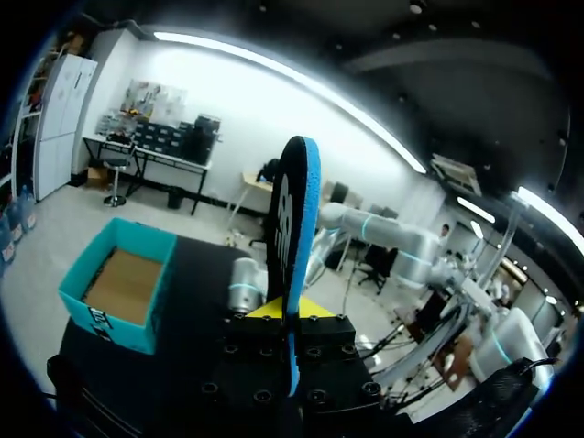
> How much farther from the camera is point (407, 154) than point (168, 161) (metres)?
Approx. 0.81 metres.
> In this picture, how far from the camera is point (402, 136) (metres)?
Approx. 3.21 metres.
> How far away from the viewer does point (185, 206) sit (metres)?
Approx. 2.74 metres.
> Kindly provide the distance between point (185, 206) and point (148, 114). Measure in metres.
Approx. 1.65 metres.
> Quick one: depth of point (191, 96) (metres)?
Approx. 2.25 metres.
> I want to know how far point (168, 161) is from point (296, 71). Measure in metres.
Approx. 2.40 metres.
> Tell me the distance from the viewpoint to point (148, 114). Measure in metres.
Approx. 2.00 metres.
